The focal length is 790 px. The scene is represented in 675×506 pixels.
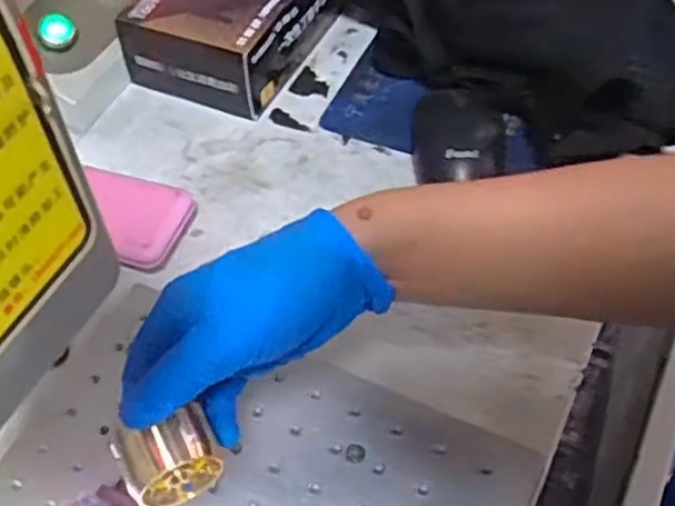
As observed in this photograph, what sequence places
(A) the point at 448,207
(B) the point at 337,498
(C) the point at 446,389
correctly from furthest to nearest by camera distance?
(C) the point at 446,389 → (B) the point at 337,498 → (A) the point at 448,207

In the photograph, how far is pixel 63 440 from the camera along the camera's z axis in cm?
44.0

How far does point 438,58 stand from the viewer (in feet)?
1.946

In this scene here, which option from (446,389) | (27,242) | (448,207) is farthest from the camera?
(446,389)

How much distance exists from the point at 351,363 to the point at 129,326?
0.142m

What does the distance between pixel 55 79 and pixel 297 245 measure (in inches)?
13.50

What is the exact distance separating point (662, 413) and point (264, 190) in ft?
0.944

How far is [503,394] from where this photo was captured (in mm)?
462

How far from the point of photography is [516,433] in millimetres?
446

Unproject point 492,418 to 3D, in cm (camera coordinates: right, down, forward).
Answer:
(8.4, 9.2, 45.2)

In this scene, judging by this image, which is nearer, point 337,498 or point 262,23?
point 337,498

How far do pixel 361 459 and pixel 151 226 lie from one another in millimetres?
202

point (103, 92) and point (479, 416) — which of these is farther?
point (103, 92)

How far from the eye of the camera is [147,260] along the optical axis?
1.649 feet

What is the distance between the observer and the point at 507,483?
42.5 cm

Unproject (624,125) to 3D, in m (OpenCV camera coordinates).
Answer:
(0.187, -0.084, 0.550)

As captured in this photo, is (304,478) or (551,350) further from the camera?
(551,350)

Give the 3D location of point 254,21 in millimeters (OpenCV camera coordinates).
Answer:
(-62, -170, 579)

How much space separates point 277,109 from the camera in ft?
2.015

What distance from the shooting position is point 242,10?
23.18 inches

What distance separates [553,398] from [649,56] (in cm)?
24.9

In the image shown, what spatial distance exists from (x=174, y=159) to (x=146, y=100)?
0.077 metres

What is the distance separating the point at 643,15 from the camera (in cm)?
56.6
